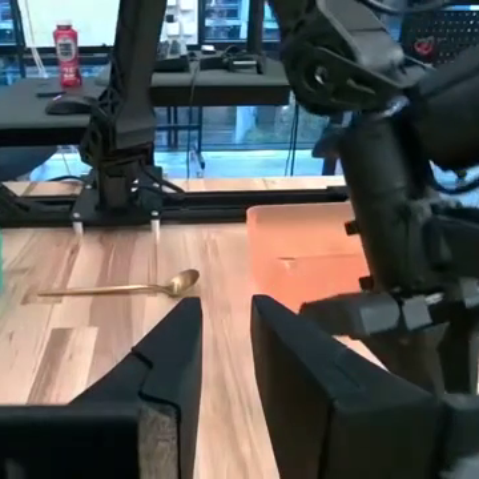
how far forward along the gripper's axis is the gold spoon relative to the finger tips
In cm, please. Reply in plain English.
The fingertips would draw even with the gold spoon after a forward move of 32.8 centimeters.

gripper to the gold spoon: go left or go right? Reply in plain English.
For alignment with the gold spoon, the direction of travel is left.

